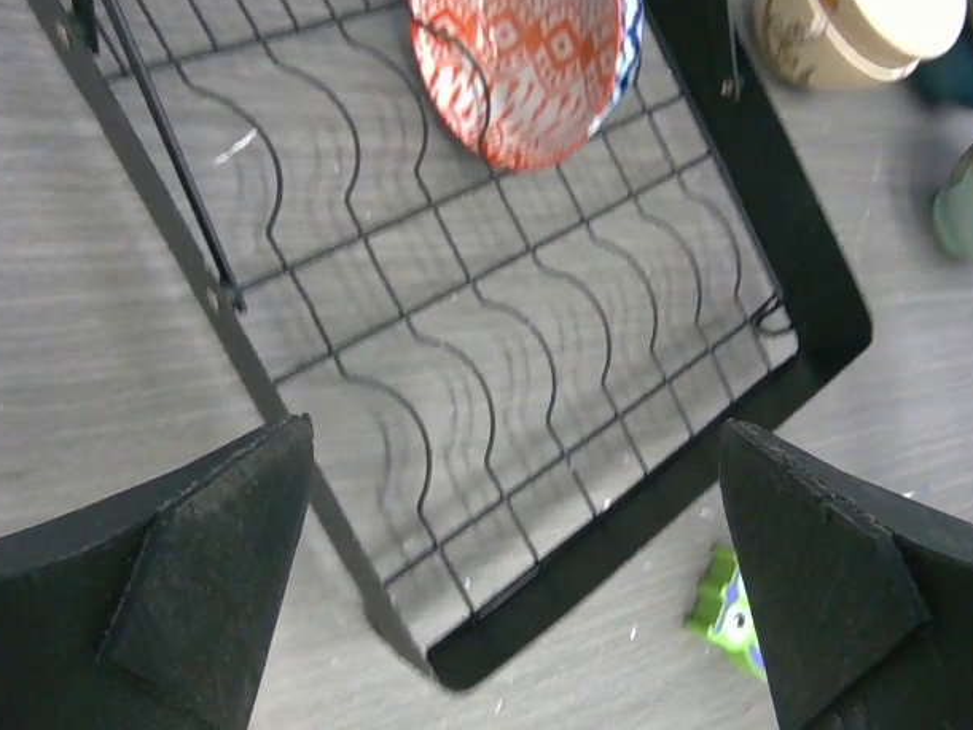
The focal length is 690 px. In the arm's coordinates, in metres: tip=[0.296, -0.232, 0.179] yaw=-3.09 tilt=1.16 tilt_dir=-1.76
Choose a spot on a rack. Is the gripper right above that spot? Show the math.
Rack: pixel (518, 330)
Going straight down, the gripper lands at: (334, 471)
Error right in the image ~ 0.084 m
Error up in the image ~ 0.070 m
Image right, in the arm's axes = (cos(yaw), sin(yaw)) = (cos(-3.09), sin(-3.09)) = (-0.999, -0.052)
Image up, in the arm's axes = (-sin(yaw), cos(yaw)) = (0.052, -0.999)
Move = error right * image right + error up * image up = 0.084 * (-0.999, -0.052) + 0.070 * (0.052, -0.999) = (-0.080, -0.074) m
Target = tip + move = (0.296, -0.232) + (-0.080, -0.074) = (0.216, -0.306) m
Distance to move = sqrt((-0.080)**2 + (-0.074)**2) = 0.109 m
Lined up (within 0.02 m)? 0.109 >= 0.02, so no
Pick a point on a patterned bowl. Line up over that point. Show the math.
Patterned bowl: pixel (518, 24)
Going straight down, the gripper lands at: (334, 471)
Error right in the image ~ 0.053 m
Error up in the image ~ 0.194 m
Image right, in the arm's axes = (cos(yaw), sin(yaw)) = (cos(-3.09), sin(-3.09)) = (-0.999, -0.052)
Image up, in the arm's axes = (-sin(yaw), cos(yaw)) = (0.052, -0.999)
Move = error right * image right + error up * image up = 0.053 * (-0.999, -0.052) + 0.194 * (0.052, -0.999) = (-0.043, -0.197) m
Target = tip + move = (0.296, -0.232) + (-0.043, -0.197) = (0.253, -0.429) m
Distance to move = sqrt((-0.043)**2 + (-0.197)**2) = 0.202 m
Lined up already (within 0.02 m)? 0.202 >= 0.02, so no
